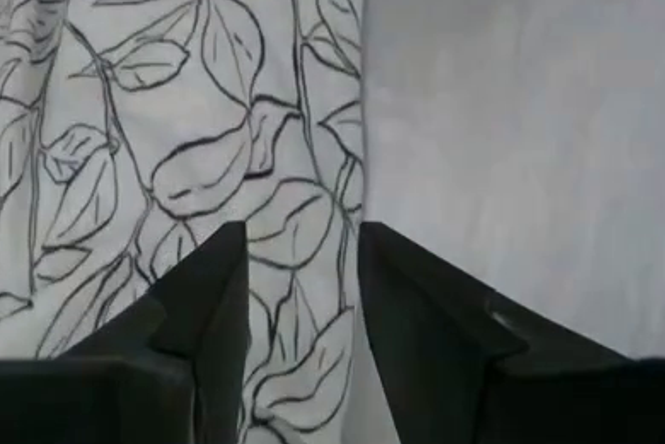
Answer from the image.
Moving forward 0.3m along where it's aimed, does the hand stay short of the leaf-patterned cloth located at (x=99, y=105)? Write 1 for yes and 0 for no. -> 0
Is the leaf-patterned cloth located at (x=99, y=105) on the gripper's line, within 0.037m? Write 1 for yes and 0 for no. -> 0
